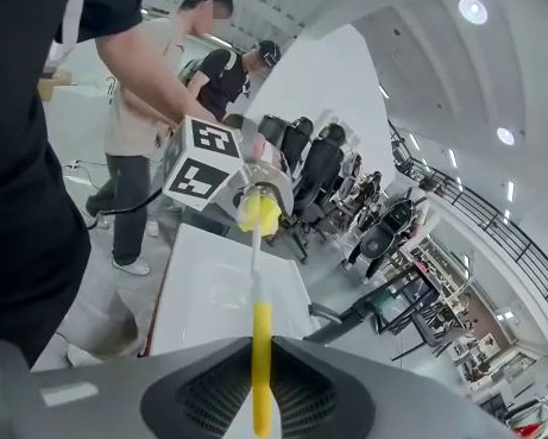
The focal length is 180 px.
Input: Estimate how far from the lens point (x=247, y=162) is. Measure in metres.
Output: 0.20
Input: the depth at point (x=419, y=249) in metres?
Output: 4.85
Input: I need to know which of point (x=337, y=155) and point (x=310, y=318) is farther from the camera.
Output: point (x=337, y=155)
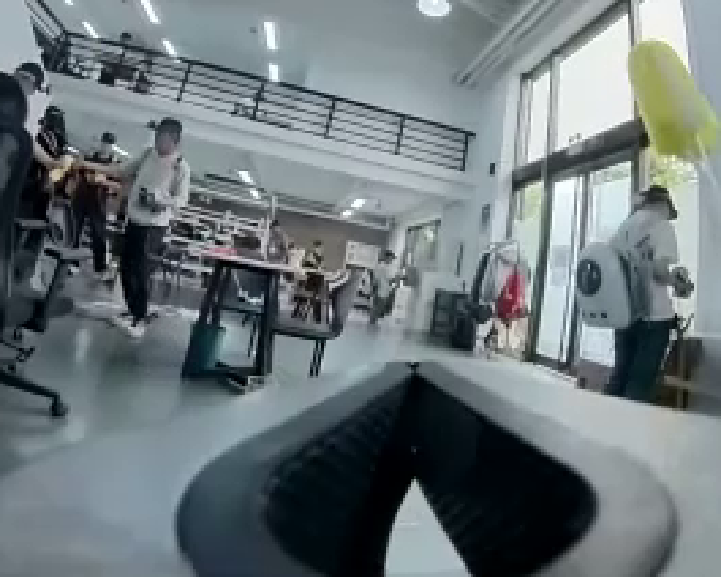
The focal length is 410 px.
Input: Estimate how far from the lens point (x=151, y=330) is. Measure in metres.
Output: 3.19
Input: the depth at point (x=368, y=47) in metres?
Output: 6.11
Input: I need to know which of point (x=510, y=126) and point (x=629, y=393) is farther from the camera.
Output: point (x=510, y=126)
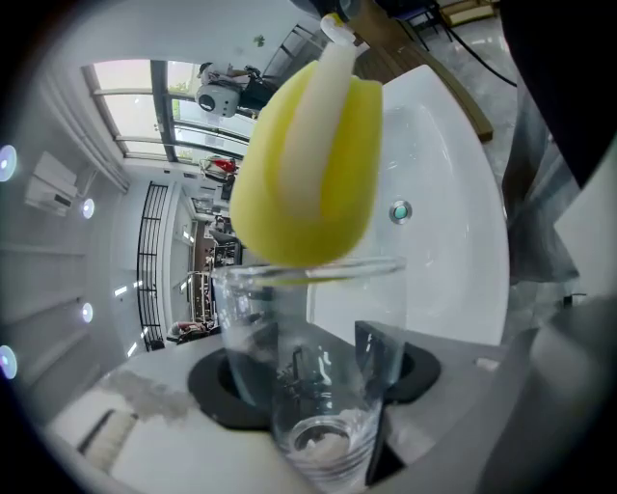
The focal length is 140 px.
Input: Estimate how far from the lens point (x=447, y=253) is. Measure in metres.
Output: 0.17
